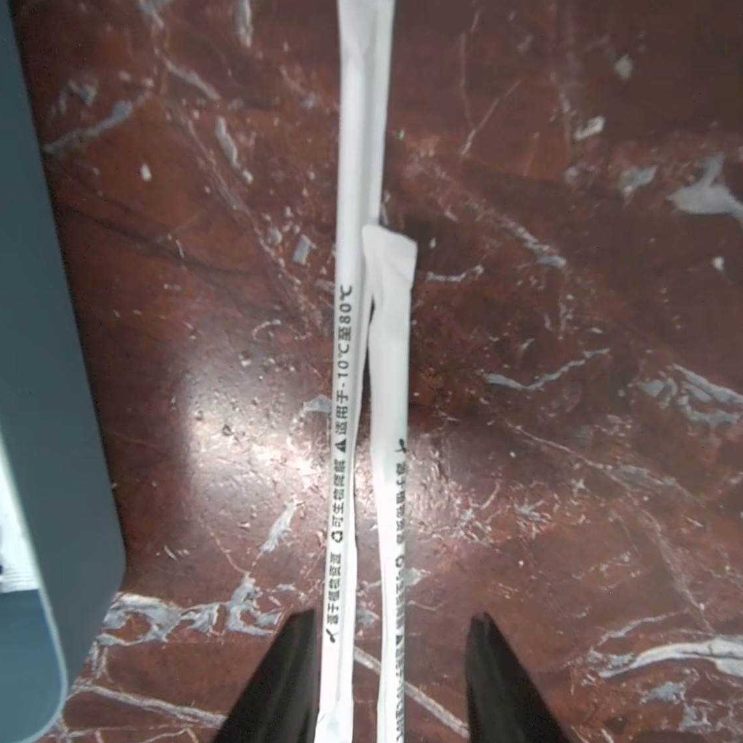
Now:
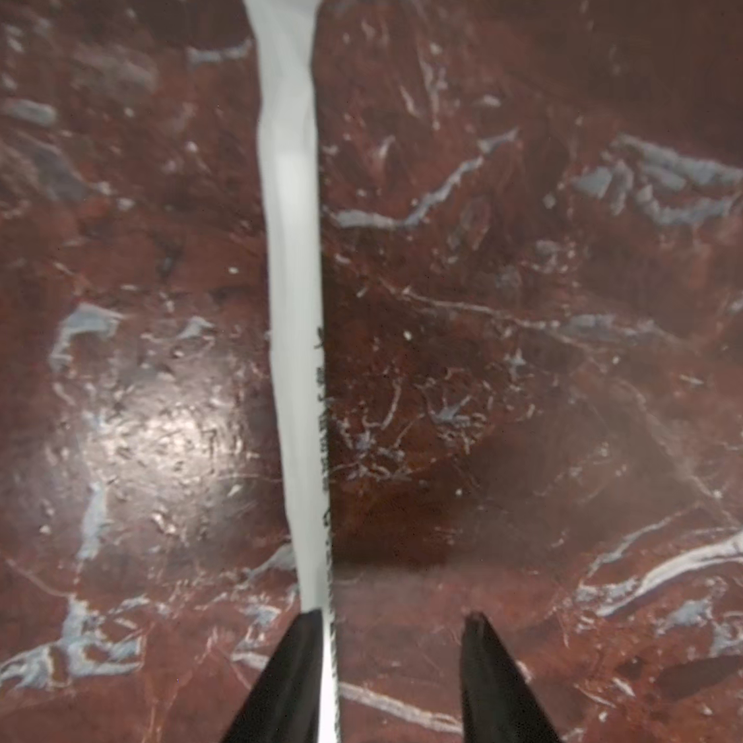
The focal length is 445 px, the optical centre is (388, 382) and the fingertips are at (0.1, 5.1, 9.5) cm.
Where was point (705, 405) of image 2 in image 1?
[702, 542]
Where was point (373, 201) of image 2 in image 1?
[512, 372]
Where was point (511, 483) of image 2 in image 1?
[558, 565]
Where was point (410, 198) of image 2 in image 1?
[535, 374]
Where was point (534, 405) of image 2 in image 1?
[585, 516]
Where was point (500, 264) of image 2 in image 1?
[582, 423]
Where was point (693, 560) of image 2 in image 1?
[677, 651]
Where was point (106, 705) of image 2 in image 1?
[240, 656]
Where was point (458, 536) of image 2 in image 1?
[513, 593]
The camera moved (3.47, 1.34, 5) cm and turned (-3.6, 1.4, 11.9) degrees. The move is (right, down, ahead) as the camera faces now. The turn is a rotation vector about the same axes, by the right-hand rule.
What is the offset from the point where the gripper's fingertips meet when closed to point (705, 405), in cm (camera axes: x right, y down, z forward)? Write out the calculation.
In image 1: (702, 542)
Lens distortion: small, but non-square pixels can throw off triangulation
Depth ~ 10.7 cm
Right of the camera = (x - centre x) * depth / focal length = (705 - 388) * 10.7 / 445 = 7.6 cm
Down from the camera = (y - centre y) * depth / focal length = (405 - 382) * 10.7 / 445 = 0.6 cm
Offset = (right, down, depth) - fingertips = (7.6, 0.6, 10.7) - (0.1, 5.1, 9.5) = (7.5, -4.5, 1.2) cm
If I closed now, would that point be between the fingertips? no
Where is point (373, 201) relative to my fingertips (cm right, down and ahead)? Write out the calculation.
In image 1: (512, 372)
Lens distortion: small
Corrected for the turn = (512, 372) rotated by (3.6, -1.4, -11.9) degrees = (493, 320)
Disparity in x = 493 - 373 = 120 px
Pixels from centre = 493 - 388 = 105 px
Depth = (focal length * move right - pixels from centre * move ahead) / disparity = (445 * 3.47 - 105 * 5) / 120 = (1544.15 - 525) / 120 = 1019.15 / 120 = 8.5 cm
Right of the camera ~ -0.3 cm
Down from the camera ~ -3.2 cm
Offset = (right, down, depth) - fingertips = (-0.3, -3.2, 8.5) - (0.1, 5.1, 9.5) = (-0.4, -8.3, -1.0) cm
If I closed now, would that point be between the fingertips? no
